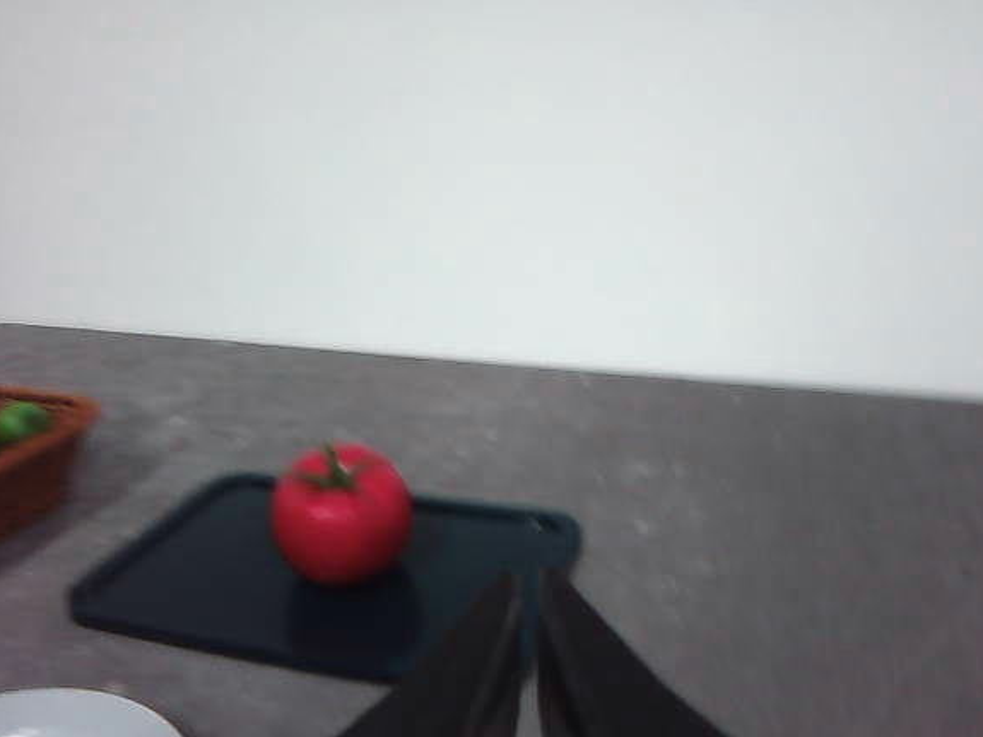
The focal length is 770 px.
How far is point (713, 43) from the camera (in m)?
0.613
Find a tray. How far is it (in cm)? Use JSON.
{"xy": [206, 582], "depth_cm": 44.4}
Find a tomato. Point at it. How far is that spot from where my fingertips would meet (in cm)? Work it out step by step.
Where the fingertips would meet: at (530, 593), depth: about 12.3 cm
Tomato: at (342, 505), depth: about 41.2 cm
Forward = object depth - fingertip depth = 41.2 - 12.3 = 28.9 cm
Right of the fingertips: about -9.8 cm
Down from the fingertips: about 2.2 cm
Straight-line distance = sqrt(forward^2 + right^2 + down^2) = sqrt(28.9^2 + (-9.8)^2 + 2.2^2) = 30.6 cm
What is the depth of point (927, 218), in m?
0.626
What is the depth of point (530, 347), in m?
0.757
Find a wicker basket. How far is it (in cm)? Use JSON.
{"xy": [19, 483], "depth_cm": 48.4}
